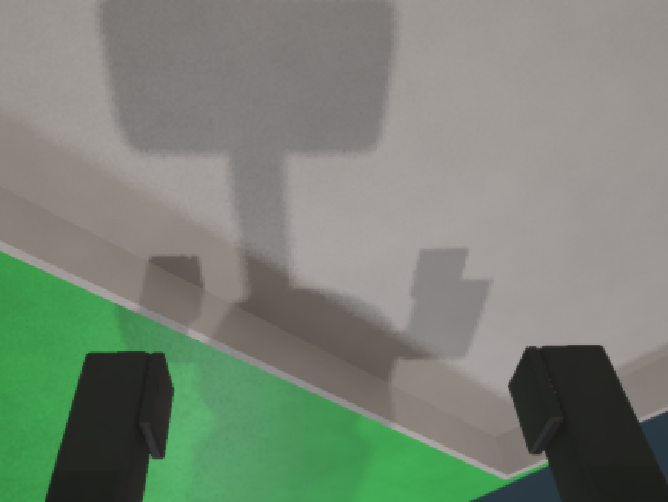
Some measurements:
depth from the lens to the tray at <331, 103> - 148 millimeters.
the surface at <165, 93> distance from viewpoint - 140 millimeters.
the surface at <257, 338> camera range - 200 millimeters.
